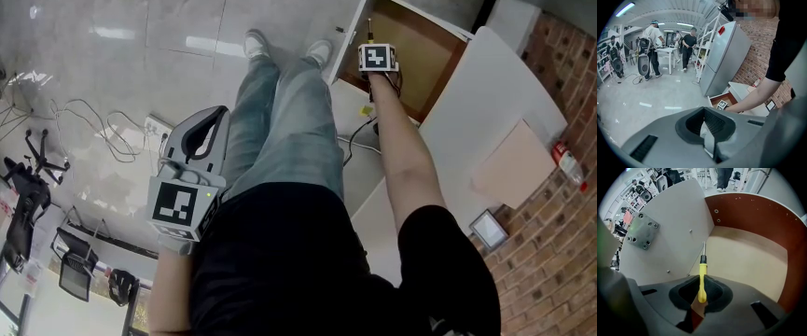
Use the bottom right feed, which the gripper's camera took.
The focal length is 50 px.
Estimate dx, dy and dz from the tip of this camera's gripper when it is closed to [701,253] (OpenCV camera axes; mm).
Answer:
(4, -45, 24)

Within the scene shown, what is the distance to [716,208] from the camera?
98 mm

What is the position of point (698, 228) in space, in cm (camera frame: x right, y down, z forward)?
(-0.9, -5.3, 11.0)

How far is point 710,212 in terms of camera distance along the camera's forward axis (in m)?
0.12

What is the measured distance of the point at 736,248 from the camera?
103mm

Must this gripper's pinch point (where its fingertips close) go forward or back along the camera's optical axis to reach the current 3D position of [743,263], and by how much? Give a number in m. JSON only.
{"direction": "back", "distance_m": 0.023}

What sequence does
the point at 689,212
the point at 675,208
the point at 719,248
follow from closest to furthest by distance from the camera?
1. the point at 675,208
2. the point at 689,212
3. the point at 719,248

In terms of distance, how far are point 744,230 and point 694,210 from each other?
13.7cm

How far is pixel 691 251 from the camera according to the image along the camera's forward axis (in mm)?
113

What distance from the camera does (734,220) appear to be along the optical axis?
0.10 meters

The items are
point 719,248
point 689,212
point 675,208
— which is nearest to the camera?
point 675,208

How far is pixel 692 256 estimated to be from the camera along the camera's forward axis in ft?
0.39

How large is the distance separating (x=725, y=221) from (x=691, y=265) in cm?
15.3

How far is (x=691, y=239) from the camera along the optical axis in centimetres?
10.6

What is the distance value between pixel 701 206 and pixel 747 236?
13.7 cm

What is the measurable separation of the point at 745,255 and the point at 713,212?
5.32 inches

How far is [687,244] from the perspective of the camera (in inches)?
3.98

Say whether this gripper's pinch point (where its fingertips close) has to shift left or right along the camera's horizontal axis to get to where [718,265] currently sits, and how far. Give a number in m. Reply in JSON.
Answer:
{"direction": "right", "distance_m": 0.043}

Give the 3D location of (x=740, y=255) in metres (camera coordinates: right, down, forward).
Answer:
(0.085, 0.010, 0.093)

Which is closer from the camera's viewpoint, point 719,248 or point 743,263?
point 743,263

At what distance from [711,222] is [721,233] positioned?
0.05 meters

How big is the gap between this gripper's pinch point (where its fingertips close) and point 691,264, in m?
0.03

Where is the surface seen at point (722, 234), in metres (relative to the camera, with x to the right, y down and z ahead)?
(0.057, -0.046, 0.132)

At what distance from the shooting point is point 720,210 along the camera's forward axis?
99 millimetres

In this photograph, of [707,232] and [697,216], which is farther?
[707,232]
